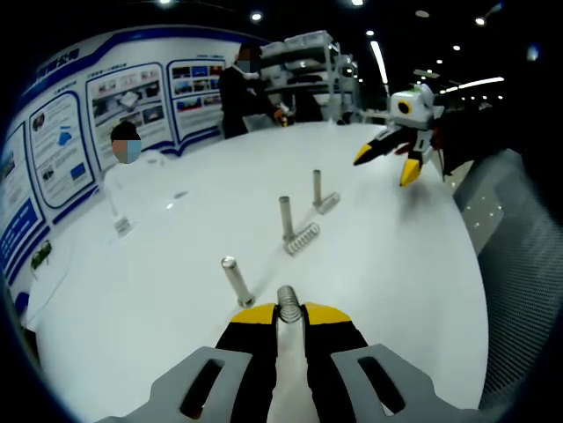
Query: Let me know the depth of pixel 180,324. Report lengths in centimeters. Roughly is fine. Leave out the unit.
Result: 14
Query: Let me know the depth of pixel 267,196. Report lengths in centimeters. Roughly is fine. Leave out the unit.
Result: 35
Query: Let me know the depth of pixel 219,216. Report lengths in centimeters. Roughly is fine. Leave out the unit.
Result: 30
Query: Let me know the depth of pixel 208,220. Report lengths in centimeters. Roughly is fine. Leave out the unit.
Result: 30
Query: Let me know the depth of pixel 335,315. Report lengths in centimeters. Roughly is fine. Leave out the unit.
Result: 8
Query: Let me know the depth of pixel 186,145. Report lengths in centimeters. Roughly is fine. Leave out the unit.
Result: 194
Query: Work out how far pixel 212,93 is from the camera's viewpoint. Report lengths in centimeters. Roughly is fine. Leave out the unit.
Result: 199
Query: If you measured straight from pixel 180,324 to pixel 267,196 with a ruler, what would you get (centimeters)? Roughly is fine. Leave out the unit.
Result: 26
